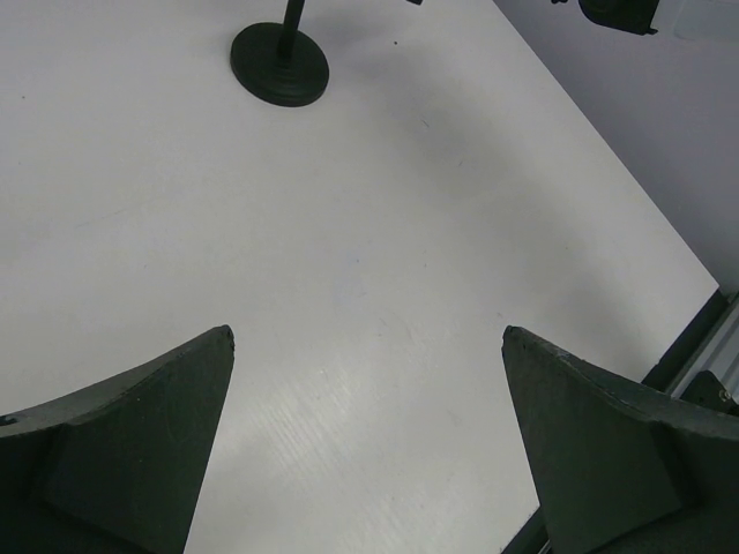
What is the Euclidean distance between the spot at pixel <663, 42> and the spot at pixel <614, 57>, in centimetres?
Close to 6.7 centimetres.
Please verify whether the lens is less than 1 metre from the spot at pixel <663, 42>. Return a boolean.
True
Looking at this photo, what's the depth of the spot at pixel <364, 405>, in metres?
Maybe 0.414 metres.
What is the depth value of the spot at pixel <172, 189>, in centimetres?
I'd say 42.5 centimetres.
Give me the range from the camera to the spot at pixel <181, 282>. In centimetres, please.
It's 39.7 centimetres away.
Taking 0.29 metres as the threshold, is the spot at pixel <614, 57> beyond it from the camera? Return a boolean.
True
